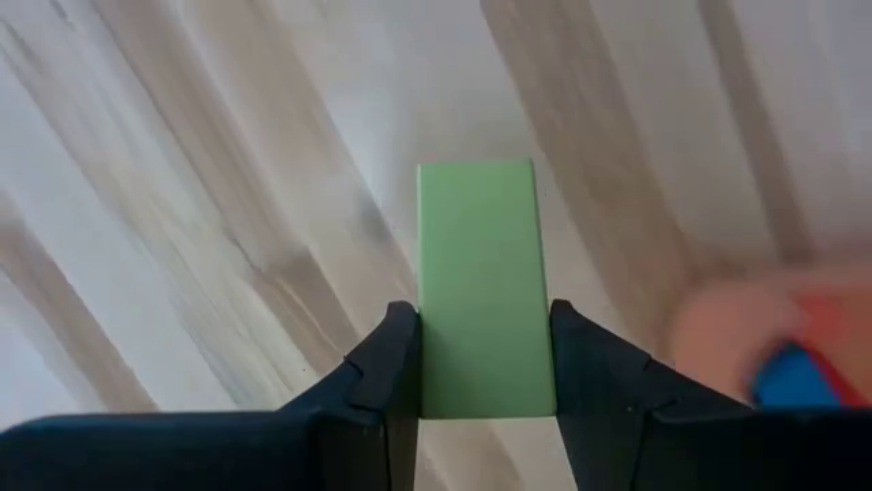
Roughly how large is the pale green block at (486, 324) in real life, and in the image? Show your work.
Real size ~ 6.0 cm
Edge pixels: (485, 163), (488, 416)
Apparent size = sqrt((488 - 485)**2 + (416 - 163)**2) = 253 px
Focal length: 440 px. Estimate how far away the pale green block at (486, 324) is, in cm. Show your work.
Distance = focal length * real size / apparent size = 440 * 6.0 / 253 = 10.4 cm
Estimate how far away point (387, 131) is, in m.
0.219
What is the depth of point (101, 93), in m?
0.218
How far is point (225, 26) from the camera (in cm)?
21.0
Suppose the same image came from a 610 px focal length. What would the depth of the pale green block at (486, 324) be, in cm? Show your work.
Distance = focal length * real size / apparent size = 610 * 6.0 / 253 = 14.5 cm
